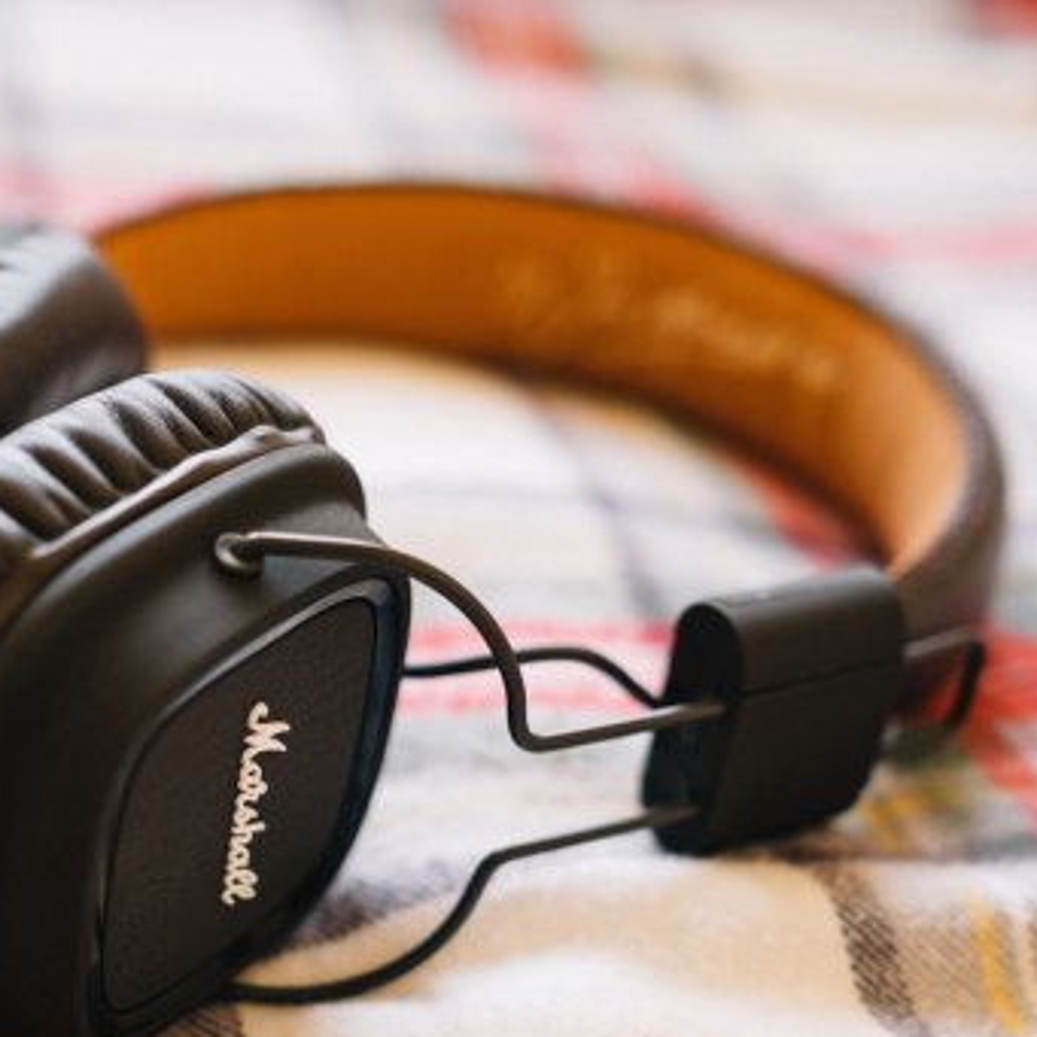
[request] How wide do my fingers need to spread to hold the brown leather headband at column 615, row 339?
[reply] 2.9 centimetres
[request] What would you say the width of the headband adjustment slider at column 780, row 707 is?
[reply] 3.0 centimetres
[request] What's your best estimate of how long the headband adjustment slider at column 780, row 707 is?
[reply] 4.4 centimetres
[request] Which is nearer in depth, the headphones at column 229, row 588 or the headband adjustment slider at column 780, row 707?
[reply] The headphones
[request] What's the distance from my viewpoint to the brown leather headband at column 615, row 339?
[reply] 53.0 centimetres
